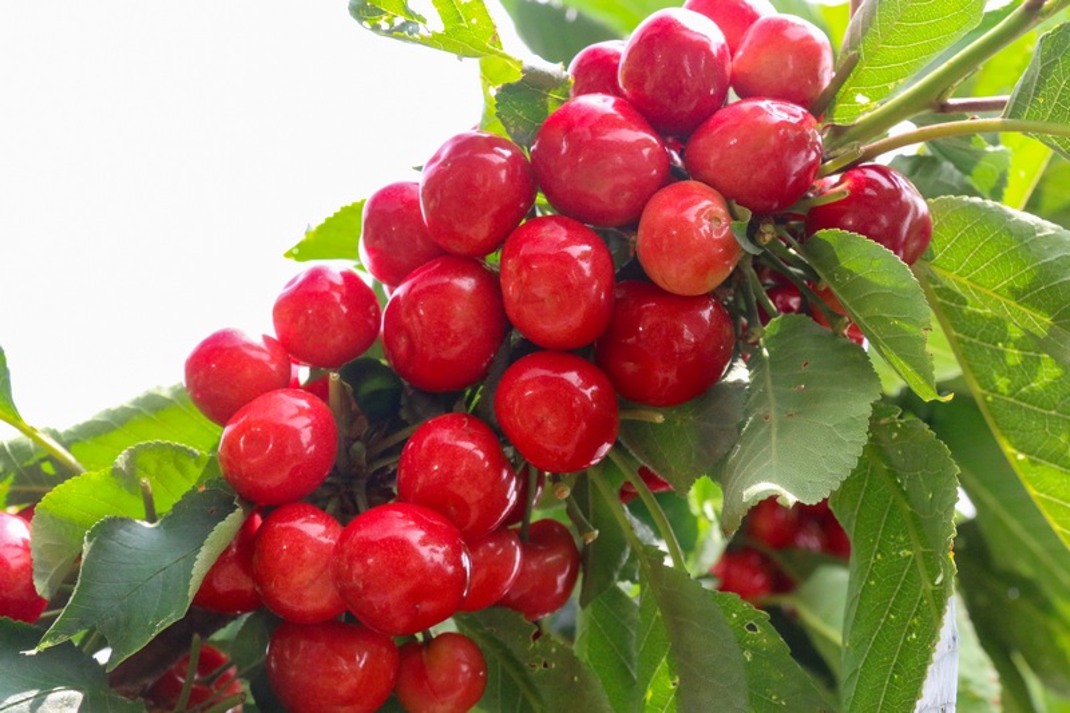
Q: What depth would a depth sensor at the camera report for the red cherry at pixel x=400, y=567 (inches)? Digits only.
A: 10.0
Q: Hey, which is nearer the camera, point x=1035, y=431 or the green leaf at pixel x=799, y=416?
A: green leaf at pixel x=799, y=416
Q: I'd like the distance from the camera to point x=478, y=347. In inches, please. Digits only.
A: 10.9
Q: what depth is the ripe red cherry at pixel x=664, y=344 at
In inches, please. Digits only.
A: 10.5
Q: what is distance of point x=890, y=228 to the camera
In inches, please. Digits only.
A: 10.8
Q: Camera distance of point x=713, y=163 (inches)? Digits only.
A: 10.6
